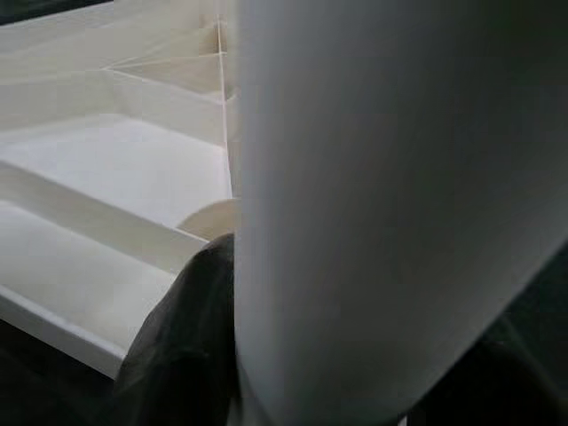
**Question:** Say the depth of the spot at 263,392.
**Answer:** 5.9 cm

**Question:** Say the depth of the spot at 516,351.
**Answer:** 5.9 cm

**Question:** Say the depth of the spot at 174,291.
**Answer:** 6.4 cm

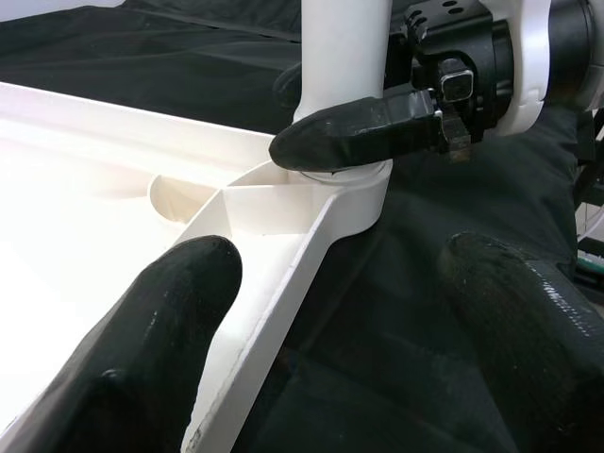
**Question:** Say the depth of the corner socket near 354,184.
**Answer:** 18.1 cm

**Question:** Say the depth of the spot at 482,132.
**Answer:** 16.1 cm

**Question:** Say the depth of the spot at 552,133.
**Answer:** 30.3 cm

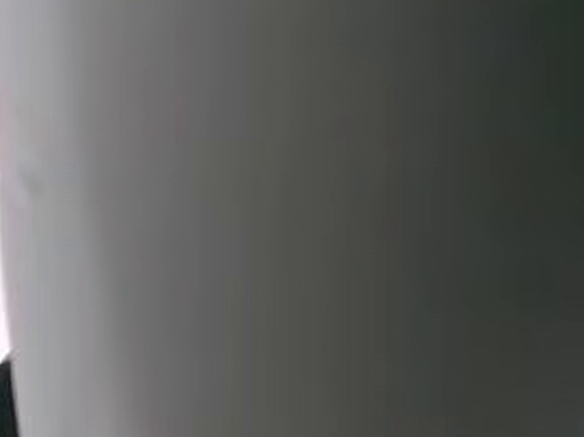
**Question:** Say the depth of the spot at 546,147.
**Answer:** 4.6 cm

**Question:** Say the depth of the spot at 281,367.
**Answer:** 5.1 cm

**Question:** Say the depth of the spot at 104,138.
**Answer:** 4.8 cm

